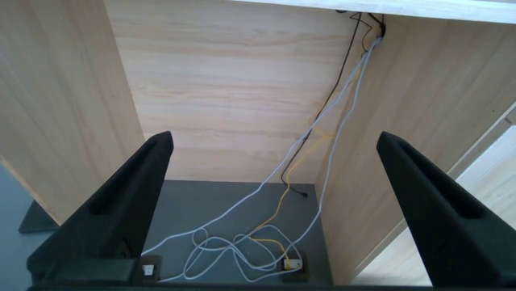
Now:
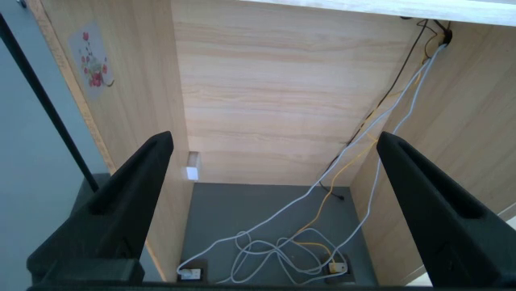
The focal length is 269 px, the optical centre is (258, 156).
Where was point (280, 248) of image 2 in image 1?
[236, 245]
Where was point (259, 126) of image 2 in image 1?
[212, 122]
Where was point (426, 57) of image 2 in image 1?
[364, 51]
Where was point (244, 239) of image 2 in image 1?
[201, 235]
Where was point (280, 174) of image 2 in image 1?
[242, 171]
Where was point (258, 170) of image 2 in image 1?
[219, 166]
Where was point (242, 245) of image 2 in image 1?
[198, 241]
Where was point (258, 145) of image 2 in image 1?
[214, 141]
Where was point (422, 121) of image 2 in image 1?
[364, 115]
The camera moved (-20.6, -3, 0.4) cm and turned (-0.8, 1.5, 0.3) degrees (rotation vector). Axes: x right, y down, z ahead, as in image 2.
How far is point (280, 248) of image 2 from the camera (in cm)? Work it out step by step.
In image 1: (236, 245)
Lens distortion: small
Without the rotation = (236, 245) rotated by (0.8, -1.5, -0.3) degrees = (229, 241)
Disparity in x = 229 - 280 = -51 px
Pixels from centre = 229 - 258 = -29 px
Depth = (focal length × move right - pixels from centre × move ahead) / disparity = (269 × (-20.6) - (-29) × 0.4) / (-51) = (-5541.4 - (-11.6)) / (-51) = -5529.8 / (-51) = 108.4 cm
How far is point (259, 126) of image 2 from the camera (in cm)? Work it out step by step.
In image 1: (212, 122)
Lens distortion: small
Without the rotation = (212, 122) rotated by (0.8, -1.5, -0.3) degrees = (204, 118)
Disparity in x = 204 - 259 = -55 px
Pixels from centre = 204 - 258 = -54 px
Depth = (focal length × move right - pixels from centre × move ahead) / disparity = (269 × (-20.6) - (-54) × 0.4) / (-55) = (-5541.4 - (-21.6)) / (-55) = -5519.8 / (-55) = 100.4 cm
